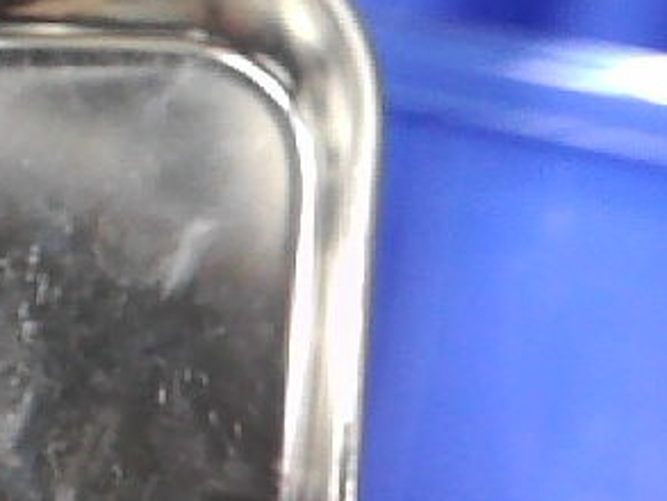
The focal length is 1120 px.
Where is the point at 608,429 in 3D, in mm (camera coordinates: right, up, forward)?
(76, -49, 311)

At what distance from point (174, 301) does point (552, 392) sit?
6.85 inches

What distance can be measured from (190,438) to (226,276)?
0.023 metres

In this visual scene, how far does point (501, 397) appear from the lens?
307 mm

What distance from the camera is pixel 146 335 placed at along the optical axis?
0.150 meters

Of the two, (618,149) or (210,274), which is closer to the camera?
(210,274)

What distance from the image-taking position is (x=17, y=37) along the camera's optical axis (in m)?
0.157

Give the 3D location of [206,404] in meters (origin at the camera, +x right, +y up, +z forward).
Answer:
(-0.017, -0.020, 0.148)

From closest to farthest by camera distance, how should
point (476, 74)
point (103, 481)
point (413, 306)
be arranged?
1. point (103, 481)
2. point (476, 74)
3. point (413, 306)

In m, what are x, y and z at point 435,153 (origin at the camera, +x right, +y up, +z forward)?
(0.023, 0.022, 0.256)

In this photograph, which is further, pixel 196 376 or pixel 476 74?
pixel 476 74

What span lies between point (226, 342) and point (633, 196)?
136mm

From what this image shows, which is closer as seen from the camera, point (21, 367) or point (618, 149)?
point (21, 367)

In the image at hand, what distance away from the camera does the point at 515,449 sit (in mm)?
320

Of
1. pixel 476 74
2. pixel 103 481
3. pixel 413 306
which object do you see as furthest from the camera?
pixel 413 306

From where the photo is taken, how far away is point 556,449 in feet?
1.043

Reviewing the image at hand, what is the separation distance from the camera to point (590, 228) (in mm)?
265

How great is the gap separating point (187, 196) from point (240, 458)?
1.45 inches

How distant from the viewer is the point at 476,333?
29.4cm

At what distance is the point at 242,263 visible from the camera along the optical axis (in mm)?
155

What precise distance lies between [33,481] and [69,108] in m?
0.052

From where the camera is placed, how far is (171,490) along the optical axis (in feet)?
0.493

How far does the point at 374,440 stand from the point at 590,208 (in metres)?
0.099
